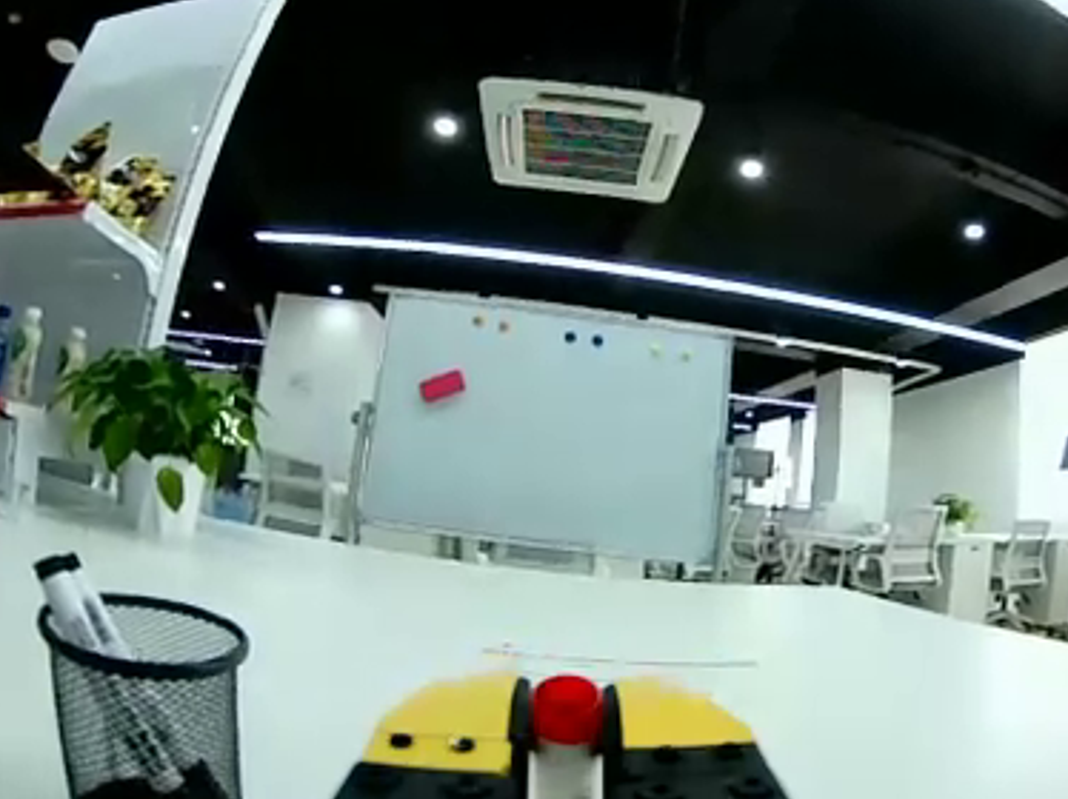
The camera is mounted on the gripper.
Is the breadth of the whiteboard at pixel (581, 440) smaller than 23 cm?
Nope
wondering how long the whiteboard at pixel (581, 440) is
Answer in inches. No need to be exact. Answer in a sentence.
The overall length of the whiteboard at pixel (581, 440) works out to 34 in.
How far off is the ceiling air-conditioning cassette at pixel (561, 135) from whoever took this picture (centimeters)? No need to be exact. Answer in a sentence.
The distance from the camera to the ceiling air-conditioning cassette at pixel (561, 135) is 258 cm.
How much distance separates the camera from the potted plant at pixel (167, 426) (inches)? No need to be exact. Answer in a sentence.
The distance from the camera to the potted plant at pixel (167, 426) is 30 in.
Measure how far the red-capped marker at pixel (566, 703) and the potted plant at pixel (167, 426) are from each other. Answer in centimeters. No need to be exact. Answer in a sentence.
Measured in 3D, the distance from the red-capped marker at pixel (566, 703) to the potted plant at pixel (167, 426) is 90 cm.
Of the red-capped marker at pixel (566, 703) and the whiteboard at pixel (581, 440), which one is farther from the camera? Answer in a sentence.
Between the whiteboard at pixel (581, 440) and the red-capped marker at pixel (566, 703), the object deeper in the scene is the whiteboard.
